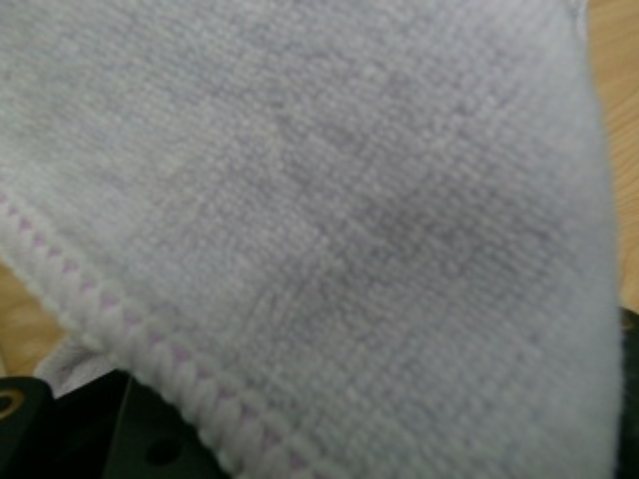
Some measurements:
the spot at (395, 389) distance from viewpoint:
2.0 inches
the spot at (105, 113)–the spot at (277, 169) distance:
1.0 inches
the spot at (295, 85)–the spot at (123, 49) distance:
1.0 inches
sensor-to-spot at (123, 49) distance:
2.4 inches
